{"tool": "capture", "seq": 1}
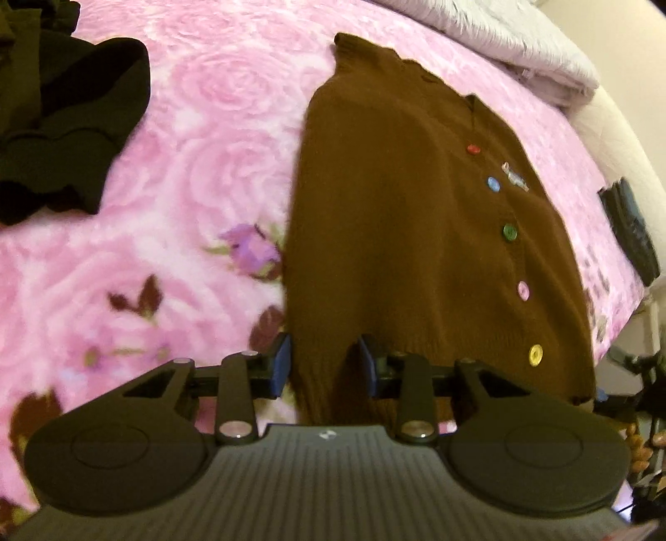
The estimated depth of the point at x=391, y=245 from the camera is 7.5 inches.
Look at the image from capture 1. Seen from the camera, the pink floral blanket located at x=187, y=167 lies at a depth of 7.1 inches.
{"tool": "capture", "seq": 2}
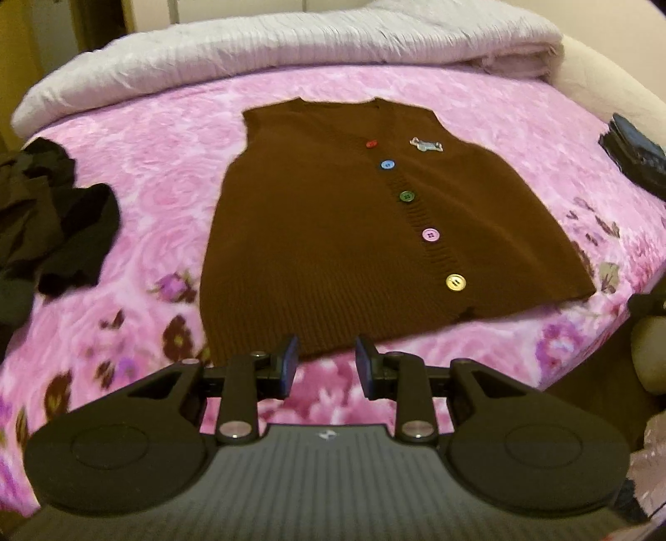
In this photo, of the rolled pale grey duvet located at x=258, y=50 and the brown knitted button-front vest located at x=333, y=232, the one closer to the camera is the brown knitted button-front vest.
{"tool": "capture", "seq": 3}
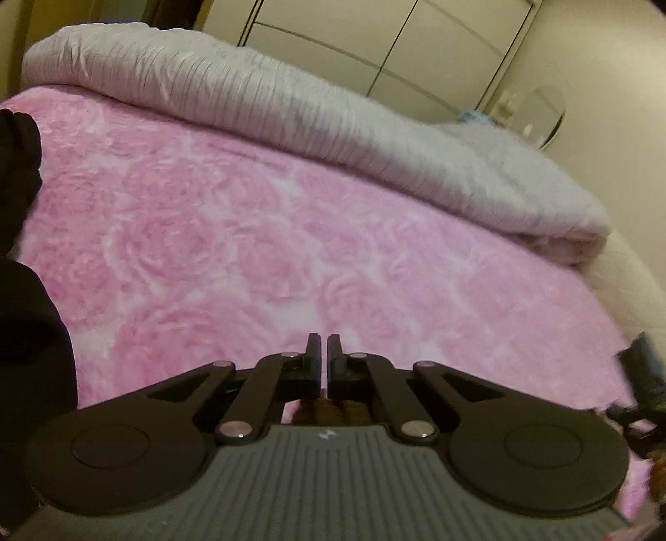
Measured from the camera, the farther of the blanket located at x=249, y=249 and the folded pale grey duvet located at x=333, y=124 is the folded pale grey duvet.
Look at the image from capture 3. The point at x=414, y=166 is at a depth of 23.8 inches.
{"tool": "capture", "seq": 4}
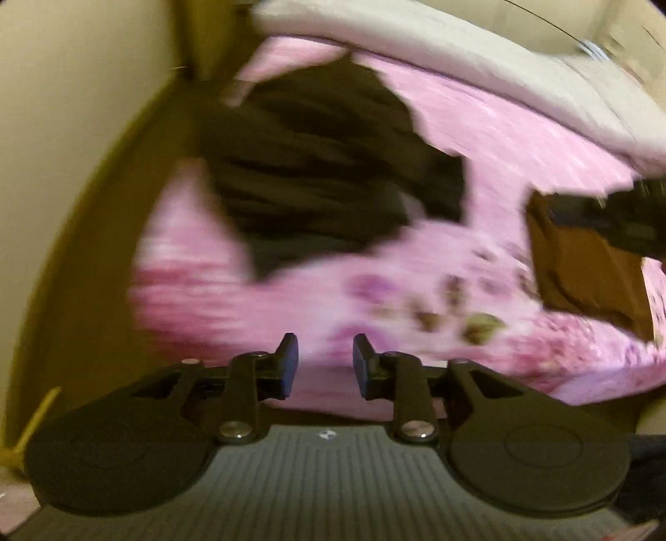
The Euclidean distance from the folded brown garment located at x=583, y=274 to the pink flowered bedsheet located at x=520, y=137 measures 16.6 inches.
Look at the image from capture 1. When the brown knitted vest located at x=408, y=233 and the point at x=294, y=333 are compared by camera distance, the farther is the brown knitted vest located at x=408, y=233.
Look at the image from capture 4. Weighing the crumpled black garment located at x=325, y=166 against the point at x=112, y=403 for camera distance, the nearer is the point at x=112, y=403.
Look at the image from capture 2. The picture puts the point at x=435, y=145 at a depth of 17.5 inches.
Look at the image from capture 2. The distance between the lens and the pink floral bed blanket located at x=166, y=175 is 15.5 inches.
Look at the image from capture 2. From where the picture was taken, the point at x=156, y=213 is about 13.4 inches away.
